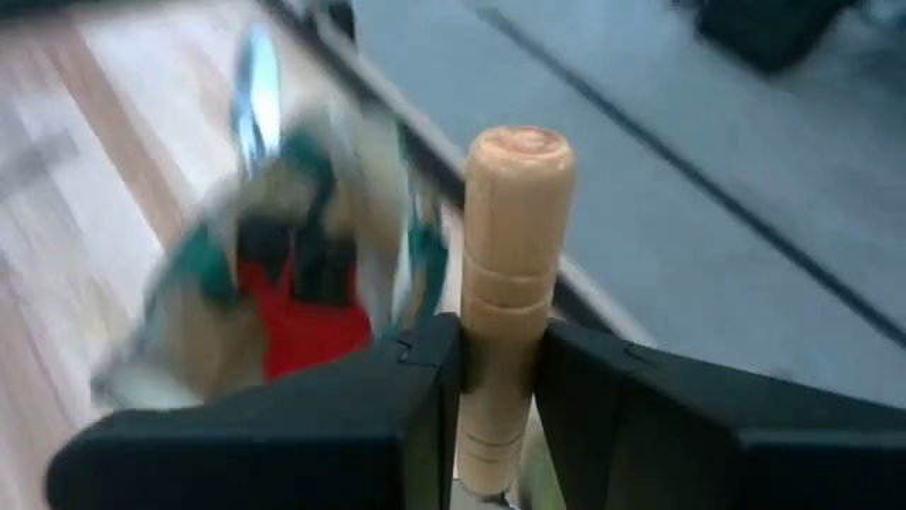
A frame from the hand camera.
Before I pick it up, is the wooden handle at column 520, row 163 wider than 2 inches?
no
